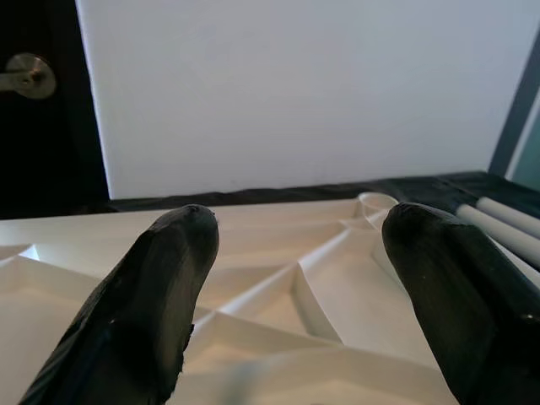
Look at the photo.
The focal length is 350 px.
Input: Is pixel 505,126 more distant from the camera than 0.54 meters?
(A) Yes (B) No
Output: (A)
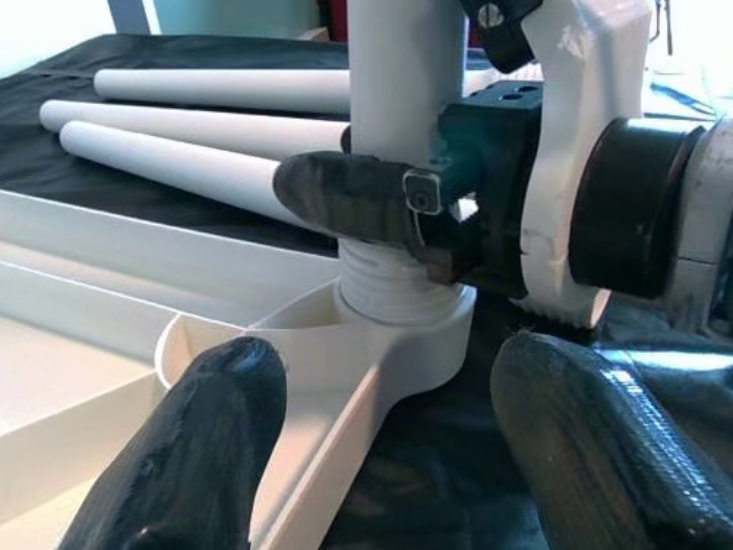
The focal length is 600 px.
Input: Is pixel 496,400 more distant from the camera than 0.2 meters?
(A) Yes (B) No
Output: (B)
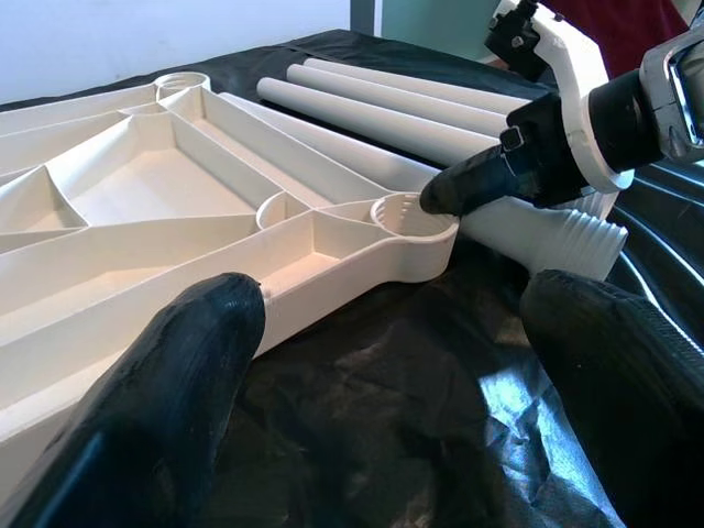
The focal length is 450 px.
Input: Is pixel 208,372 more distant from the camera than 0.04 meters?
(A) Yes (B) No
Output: (A)
